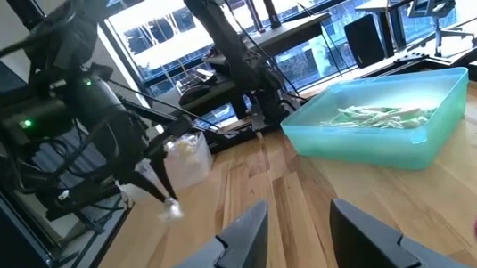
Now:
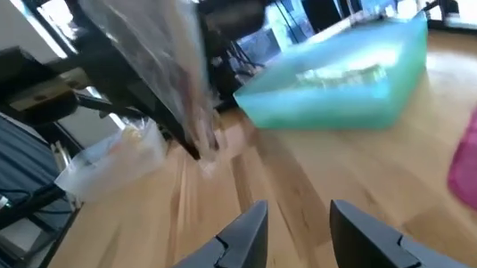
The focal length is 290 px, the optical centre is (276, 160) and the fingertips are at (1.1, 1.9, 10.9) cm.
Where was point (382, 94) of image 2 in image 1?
[420, 141]
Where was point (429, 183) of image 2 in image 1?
[457, 229]
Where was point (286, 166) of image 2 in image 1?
[324, 194]
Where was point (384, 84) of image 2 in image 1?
[423, 132]
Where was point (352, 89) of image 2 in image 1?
[392, 133]
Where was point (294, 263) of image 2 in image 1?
out of view
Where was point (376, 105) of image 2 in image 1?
[413, 148]
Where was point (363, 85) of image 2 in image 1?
[403, 130]
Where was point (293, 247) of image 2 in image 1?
out of view
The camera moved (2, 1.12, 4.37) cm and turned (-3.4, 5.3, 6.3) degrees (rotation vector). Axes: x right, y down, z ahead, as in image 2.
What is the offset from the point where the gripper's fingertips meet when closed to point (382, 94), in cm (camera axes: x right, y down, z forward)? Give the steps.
In image 1: (420, 141)
Lens distortion: small
With the camera's turn undone = (420, 141) rotated by (3.4, -5.3, -6.3) degrees = (385, 111)
Disparity in y = 111 - 94 = 17 px
Pixels from centre = 111 - 160 = -49 px
Depth = (focal length * move down - pixels from centre * move ahead) / disparity = (290 * 1.12 - (-49) * 4.37) / 17 = (324.8 - (-214.13)) / 17 = 538.93 / 17 = 31.7 cm
Right of the camera = (x - centre x) * depth / focal length = (382 - 276) * 31.7 / 290 = 11.6 cm
Down from the camera = (y - centre y) * depth / focal length = (94 - 160) * 31.7 / 290 = -7.2 cm
Offset = (right, down, depth) - fingertips = (11.6, -7.2, 31.7) - (1.1, 1.9, 10.9) = (10.5, -9.1, 20.8) cm
Would closing now pinch that exact spot? no
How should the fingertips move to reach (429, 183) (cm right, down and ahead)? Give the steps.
In image 1: (457, 229)
Lens distortion: small
With the camera's turn undone = (457, 229) rotated by (3.4, -5.3, -6.3) degrees = (425, 191)
Disparity in y = 191 - 183 = 8 px, too small to triangulate
Depth by eye: about 25.8 cm
Right of the camera = (x - centre x) * depth / focal length = (429 - 276) * 25.8 / 290 = 13.6 cm
Down from the camera = (y - centre y) * depth / focal length = (183 - 160) * 25.8 / 290 = 2.0 cm
Offset = (right, down, depth) - fingertips = (13.6, 2.0, 25.8) - (1.1, 1.9, 10.9) = (12.5, 0.1, 14.9) cm
Would closing now pinch that exact spot? no
